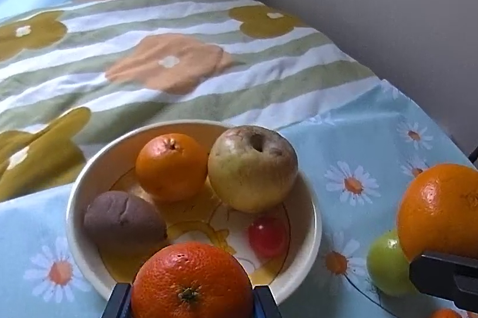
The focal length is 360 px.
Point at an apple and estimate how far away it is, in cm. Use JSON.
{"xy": [252, 162], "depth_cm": 25.7}
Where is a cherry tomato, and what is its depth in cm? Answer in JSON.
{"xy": [265, 233], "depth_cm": 26.6}
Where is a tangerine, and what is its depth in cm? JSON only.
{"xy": [171, 167], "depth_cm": 27.9}
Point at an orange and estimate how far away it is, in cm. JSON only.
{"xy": [190, 294], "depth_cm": 9.9}
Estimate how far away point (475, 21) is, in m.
0.566
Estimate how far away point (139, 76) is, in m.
0.739
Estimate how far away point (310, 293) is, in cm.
26.8
